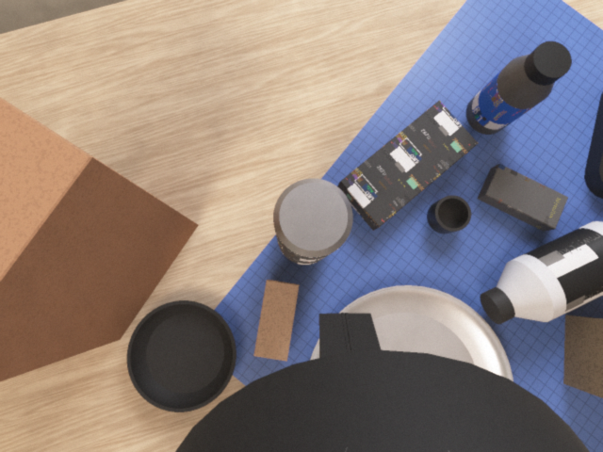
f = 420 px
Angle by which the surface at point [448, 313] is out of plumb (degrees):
70°
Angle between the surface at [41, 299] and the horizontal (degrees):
90°
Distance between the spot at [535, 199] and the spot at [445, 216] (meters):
0.085 metres
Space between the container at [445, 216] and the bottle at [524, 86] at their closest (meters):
0.079 metres
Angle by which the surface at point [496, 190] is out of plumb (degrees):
90°
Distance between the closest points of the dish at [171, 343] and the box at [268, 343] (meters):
0.017 metres
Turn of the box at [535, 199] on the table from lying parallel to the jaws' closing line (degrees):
27°
